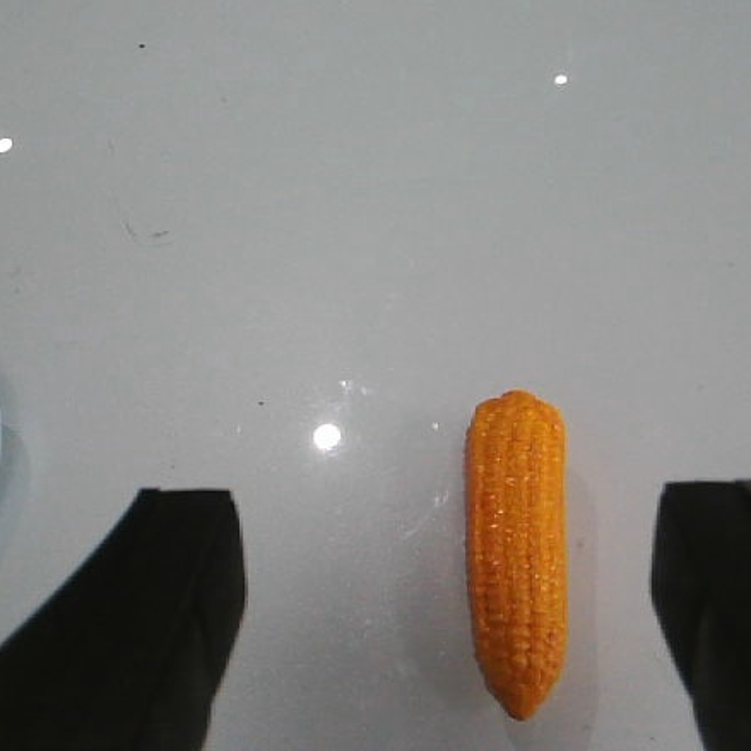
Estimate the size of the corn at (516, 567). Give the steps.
Actual size ≈ 13.5 cm
Endpoints: (513, 392), (520, 719)
Apparent size = √((520 − 513)² + (719 − 392)²) = 327 px
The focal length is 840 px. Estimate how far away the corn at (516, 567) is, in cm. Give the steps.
Depth = focal length × actual size ÷ apparent size = 840 × 13.5 ÷ 327 = 34.7 cm
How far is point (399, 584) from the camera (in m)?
0.385
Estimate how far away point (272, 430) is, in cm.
44.2
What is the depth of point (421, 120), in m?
0.580
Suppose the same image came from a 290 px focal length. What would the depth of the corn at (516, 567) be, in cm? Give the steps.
Depth = focal length × actual size ÷ apparent size = 290 × 13.5 ÷ 327 = 12.0 cm
